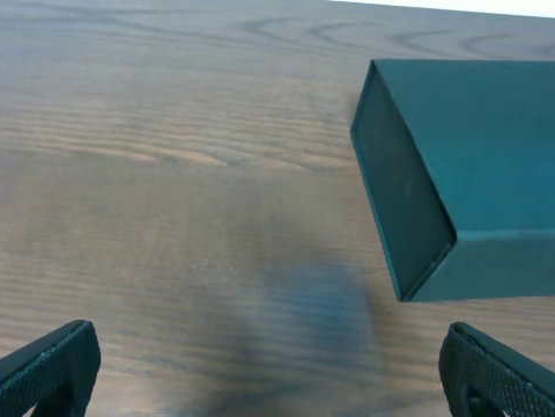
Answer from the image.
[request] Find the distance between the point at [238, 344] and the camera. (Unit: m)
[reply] About 0.241 m.
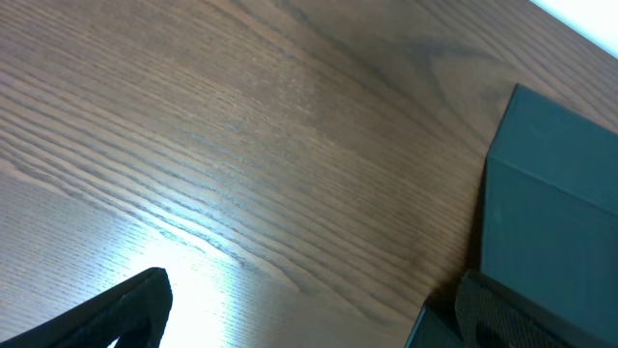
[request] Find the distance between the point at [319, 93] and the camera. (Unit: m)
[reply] About 0.285 m.
